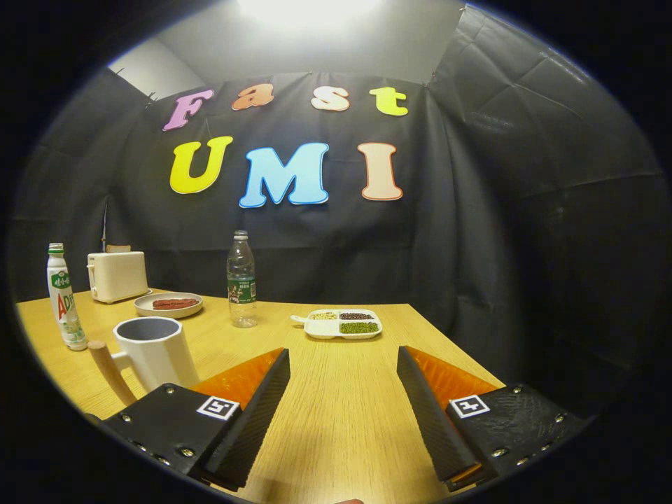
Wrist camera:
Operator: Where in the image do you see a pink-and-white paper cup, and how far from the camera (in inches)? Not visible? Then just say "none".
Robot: none
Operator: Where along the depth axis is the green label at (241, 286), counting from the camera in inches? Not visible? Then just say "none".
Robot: 17.6
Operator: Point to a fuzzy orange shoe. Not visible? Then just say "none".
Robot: none
